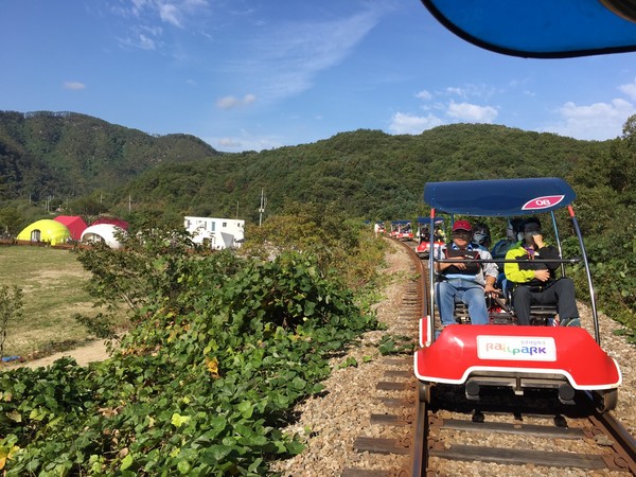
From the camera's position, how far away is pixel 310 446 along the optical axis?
4066 millimetres

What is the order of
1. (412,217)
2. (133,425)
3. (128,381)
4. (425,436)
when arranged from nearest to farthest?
(425,436), (133,425), (128,381), (412,217)

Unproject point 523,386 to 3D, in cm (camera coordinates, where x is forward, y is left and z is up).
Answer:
(417, -186, -134)

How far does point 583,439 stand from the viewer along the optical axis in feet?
13.1

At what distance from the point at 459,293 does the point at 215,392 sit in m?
3.04

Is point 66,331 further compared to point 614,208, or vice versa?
point 614,208

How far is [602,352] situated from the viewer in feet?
13.8

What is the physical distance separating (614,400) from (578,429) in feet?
1.39

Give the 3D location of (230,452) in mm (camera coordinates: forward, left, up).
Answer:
(3582, 680, -1661)

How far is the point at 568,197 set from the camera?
4996 millimetres

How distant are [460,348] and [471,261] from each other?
94cm

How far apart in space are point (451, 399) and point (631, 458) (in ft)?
5.86

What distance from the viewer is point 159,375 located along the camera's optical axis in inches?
259

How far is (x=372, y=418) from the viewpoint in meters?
4.45

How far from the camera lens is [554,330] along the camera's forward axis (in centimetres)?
421

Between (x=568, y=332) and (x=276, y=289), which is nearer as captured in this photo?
(x=568, y=332)

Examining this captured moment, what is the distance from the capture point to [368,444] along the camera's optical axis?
13.0 ft

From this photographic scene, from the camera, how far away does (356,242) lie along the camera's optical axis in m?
24.1

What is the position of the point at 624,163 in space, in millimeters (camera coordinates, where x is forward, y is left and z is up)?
(31391, -20915, 5093)

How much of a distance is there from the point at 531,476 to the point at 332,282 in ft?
20.4

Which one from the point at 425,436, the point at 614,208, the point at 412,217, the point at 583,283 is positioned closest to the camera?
the point at 425,436

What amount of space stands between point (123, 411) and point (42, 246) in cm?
6691

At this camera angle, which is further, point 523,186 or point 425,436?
point 523,186
